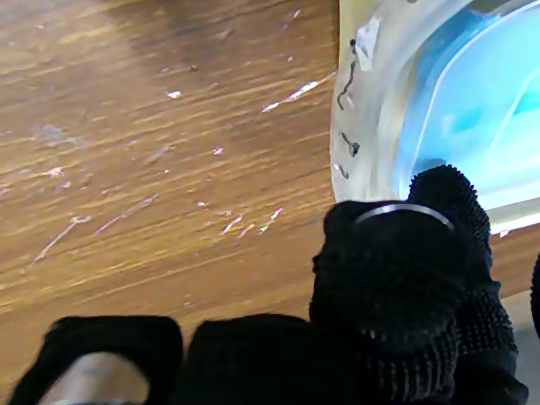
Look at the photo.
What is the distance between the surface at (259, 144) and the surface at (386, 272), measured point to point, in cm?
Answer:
~12.0 cm
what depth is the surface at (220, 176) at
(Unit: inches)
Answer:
~7.3 in
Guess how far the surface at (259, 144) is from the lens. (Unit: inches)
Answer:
~7.0 in
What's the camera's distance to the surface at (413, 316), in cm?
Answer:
~6.0 cm
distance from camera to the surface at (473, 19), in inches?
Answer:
~3.6 in
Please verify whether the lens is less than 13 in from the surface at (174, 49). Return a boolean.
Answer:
true
